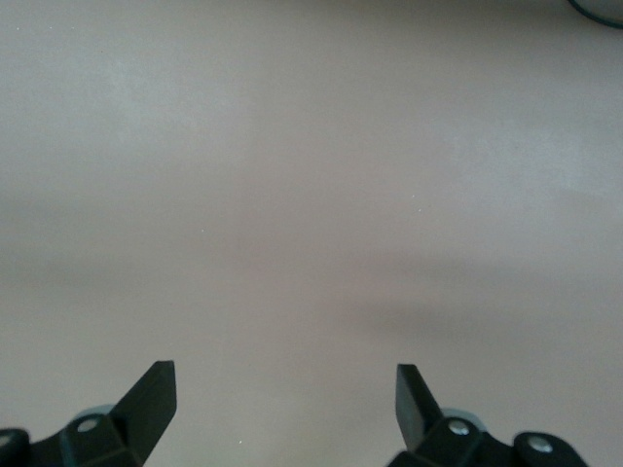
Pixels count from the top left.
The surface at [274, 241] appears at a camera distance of 56.5 centimeters.
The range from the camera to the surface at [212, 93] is 52.5 centimeters.
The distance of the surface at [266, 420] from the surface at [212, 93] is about 51.9 centimeters.
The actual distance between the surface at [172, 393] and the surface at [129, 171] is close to 46.9 centimeters.
